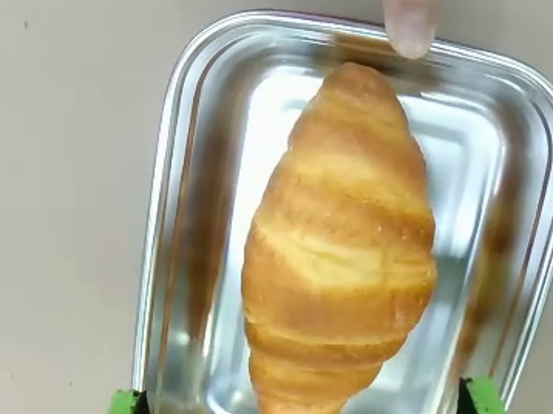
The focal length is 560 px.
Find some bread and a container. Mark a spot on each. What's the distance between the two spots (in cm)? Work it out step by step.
Bread: pixel (335, 254), depth ≈ 17.8 cm
Container: pixel (532, 133), depth ≈ 17.2 cm
Offset in the image plane ≈ 7.8 cm
Depth offset = 17.8 − 17.2 = 0.6 cm
Distance = √(offset in the image plane² + depth offset²) = √(7.8² + 0.6²) = 7.8 cm
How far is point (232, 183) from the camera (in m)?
0.222
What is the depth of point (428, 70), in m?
0.177
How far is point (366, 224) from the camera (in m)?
0.177
